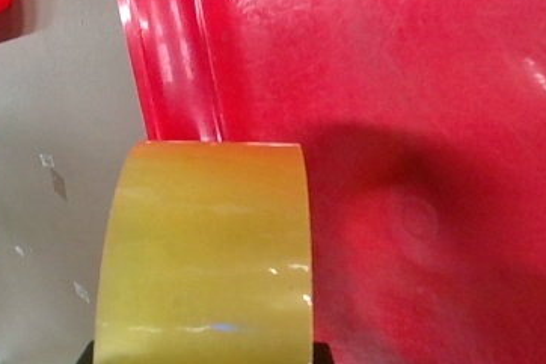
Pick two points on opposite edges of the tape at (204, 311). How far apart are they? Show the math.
Real size ≈ 4.9 cm
Edges: (95, 331), (312, 331)
Size in pixels = 312 - 95 = 217 px
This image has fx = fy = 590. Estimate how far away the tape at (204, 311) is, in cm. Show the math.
Distance from the camera = focal length · real size / size in pixels = 590 · 4.9 / 217 = 13.3 cm
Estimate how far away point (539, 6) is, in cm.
14.8
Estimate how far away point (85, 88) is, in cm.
40.5
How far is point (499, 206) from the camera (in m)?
0.17
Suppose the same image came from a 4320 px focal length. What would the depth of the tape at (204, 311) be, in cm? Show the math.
Distance from the camera = focal length · real size / size in pixels = 4320 · 4.9 / 217 = 97.5 cm
